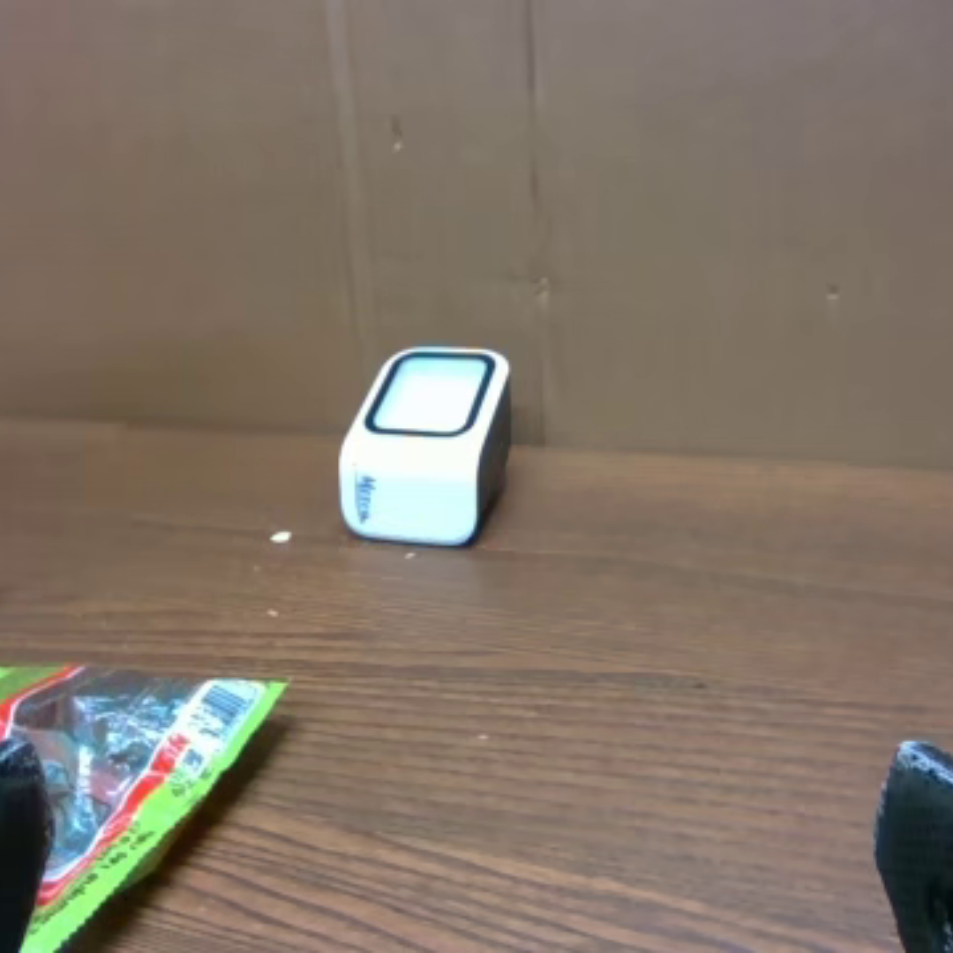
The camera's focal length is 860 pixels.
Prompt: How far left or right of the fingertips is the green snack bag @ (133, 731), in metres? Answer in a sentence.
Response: The lateral offset of the green snack bag @ (133, 731) from the gripper fingertips is 0.134m left.

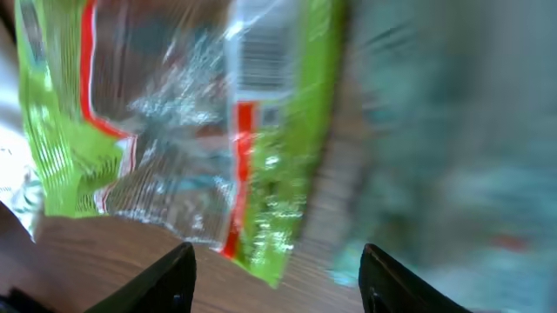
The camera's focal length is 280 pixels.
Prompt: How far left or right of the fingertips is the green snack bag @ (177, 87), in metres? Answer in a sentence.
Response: The lateral offset of the green snack bag @ (177, 87) from the gripper fingertips is 0.040m left.

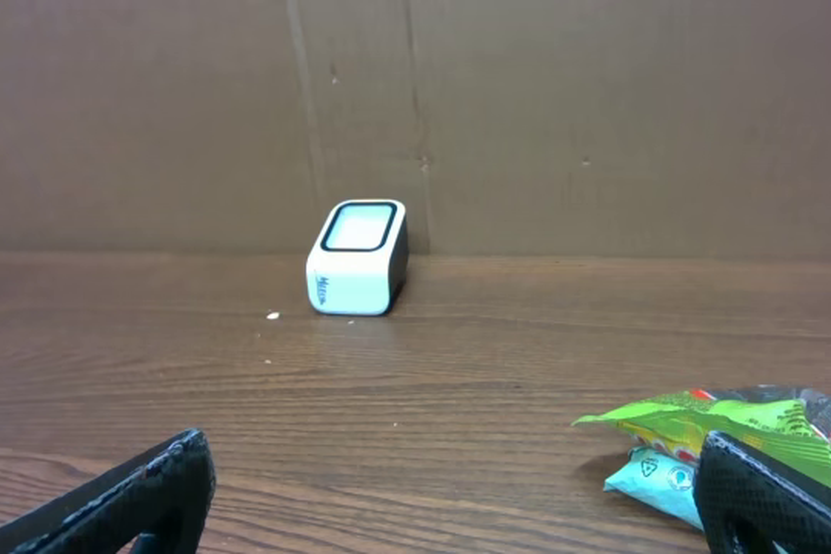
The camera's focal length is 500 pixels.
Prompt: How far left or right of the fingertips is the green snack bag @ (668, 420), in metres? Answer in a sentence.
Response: The lateral offset of the green snack bag @ (668, 420) from the gripper fingertips is 0.115m right.

